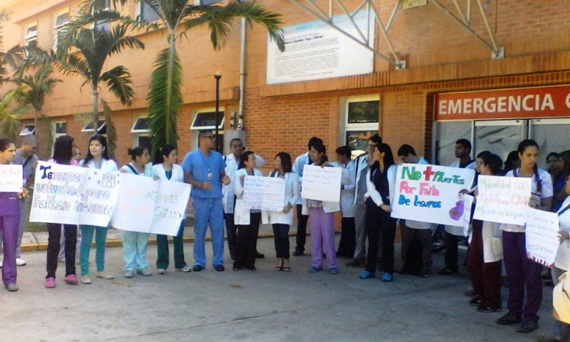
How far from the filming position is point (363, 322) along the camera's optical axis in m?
6.33

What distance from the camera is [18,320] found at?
6.01 metres

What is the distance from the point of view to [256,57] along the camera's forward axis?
15227 millimetres

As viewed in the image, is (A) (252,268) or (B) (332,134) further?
(B) (332,134)

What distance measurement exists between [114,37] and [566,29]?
11.1 meters

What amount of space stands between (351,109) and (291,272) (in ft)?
17.6

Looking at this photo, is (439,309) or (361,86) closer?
(439,309)

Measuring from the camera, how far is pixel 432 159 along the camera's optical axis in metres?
11.7

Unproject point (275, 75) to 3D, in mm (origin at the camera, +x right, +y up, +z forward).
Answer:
(-234, 2243, 14633)

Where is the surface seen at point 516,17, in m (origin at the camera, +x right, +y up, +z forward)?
(3.76, 2.49, 10.12)

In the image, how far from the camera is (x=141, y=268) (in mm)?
8383

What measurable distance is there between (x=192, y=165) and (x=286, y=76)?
243 inches

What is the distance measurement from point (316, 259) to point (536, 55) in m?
4.67

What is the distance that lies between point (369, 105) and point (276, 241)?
4.91m

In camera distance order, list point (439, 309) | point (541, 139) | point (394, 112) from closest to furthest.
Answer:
point (439, 309) < point (541, 139) < point (394, 112)

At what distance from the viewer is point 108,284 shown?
25.3 ft

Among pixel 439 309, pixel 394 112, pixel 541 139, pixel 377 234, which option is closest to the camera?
pixel 439 309

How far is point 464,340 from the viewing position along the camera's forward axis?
582cm

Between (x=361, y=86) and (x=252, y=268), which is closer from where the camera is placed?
(x=252, y=268)

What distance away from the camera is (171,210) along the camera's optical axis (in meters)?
8.39

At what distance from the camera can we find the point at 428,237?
9.07m

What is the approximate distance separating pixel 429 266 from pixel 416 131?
3.28 metres

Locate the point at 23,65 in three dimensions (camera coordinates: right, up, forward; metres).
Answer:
(-8.83, 3.55, 21.00)
